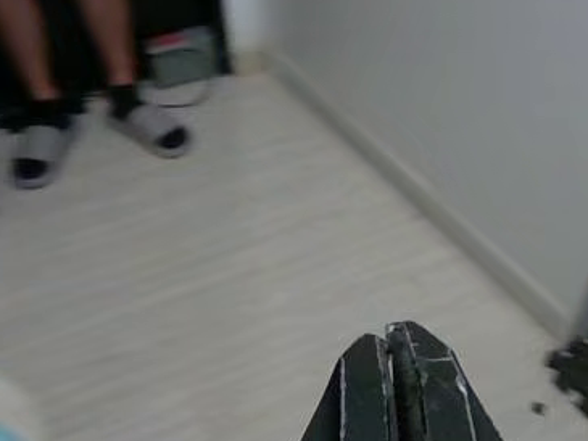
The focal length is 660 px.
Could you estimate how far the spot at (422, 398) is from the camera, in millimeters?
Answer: About 79 mm.
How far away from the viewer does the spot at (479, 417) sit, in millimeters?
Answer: About 78 mm.
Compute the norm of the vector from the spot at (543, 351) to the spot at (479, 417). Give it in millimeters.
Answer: About 1030 mm.
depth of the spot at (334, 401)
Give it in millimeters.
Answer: About 87 mm.
